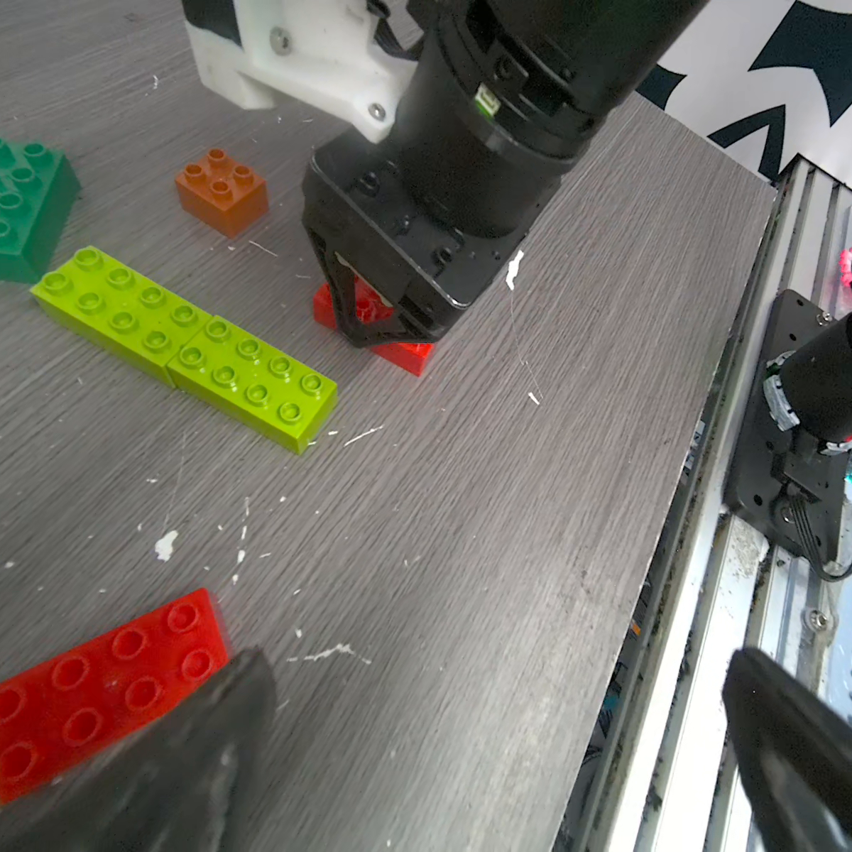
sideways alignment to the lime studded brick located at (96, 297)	left 6.7 in
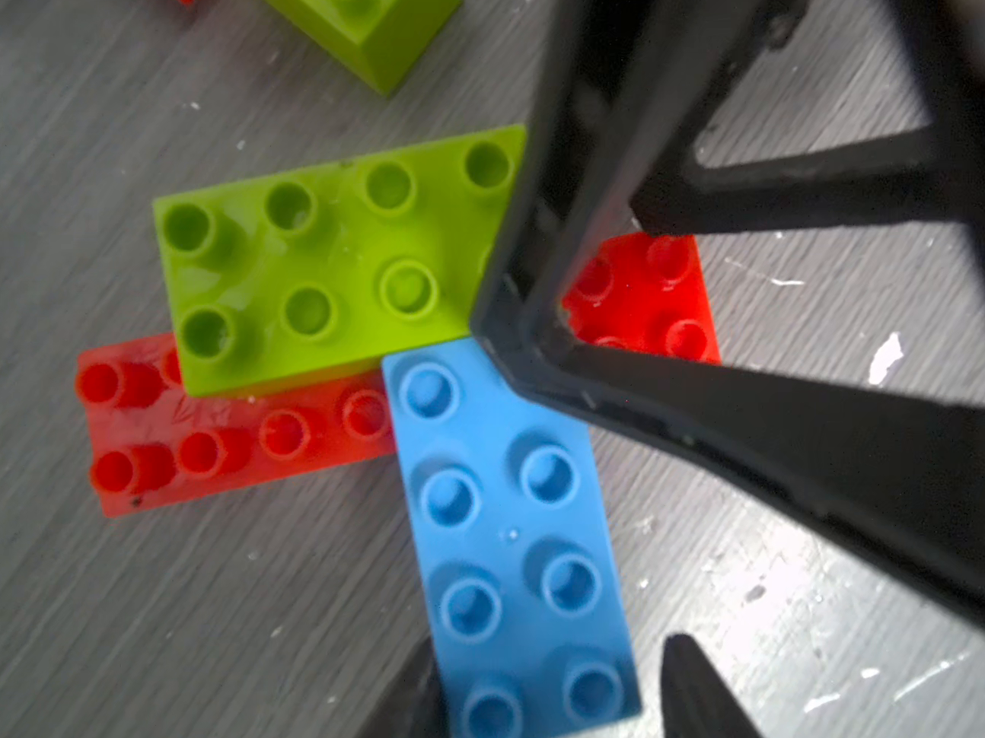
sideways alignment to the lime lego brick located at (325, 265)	left 1.4 in
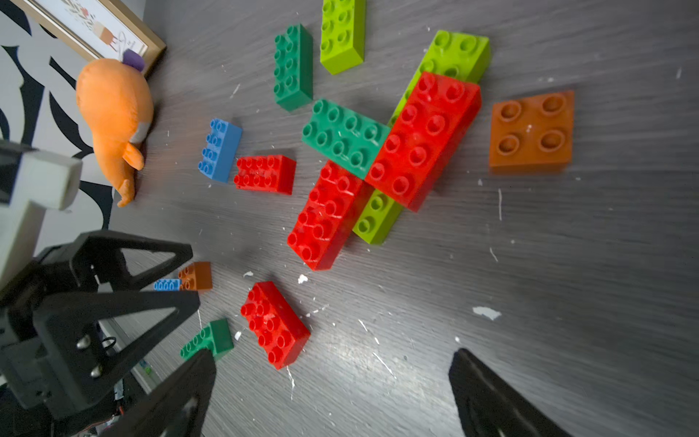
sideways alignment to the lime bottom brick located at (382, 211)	right 1.1 in
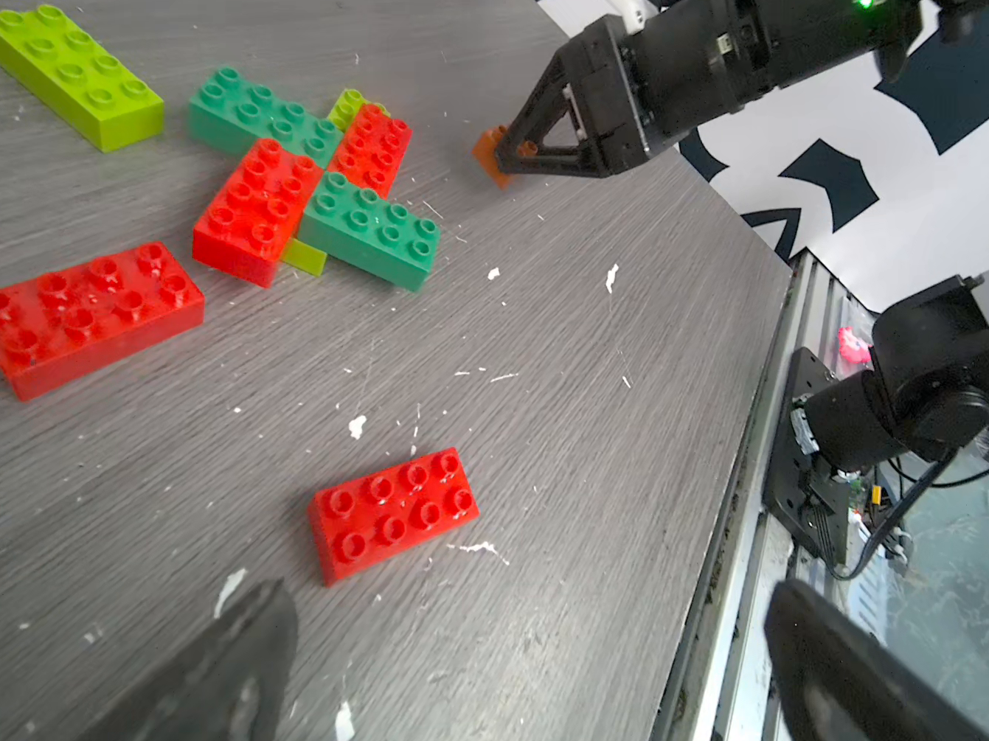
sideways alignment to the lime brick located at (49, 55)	left 8.4 in
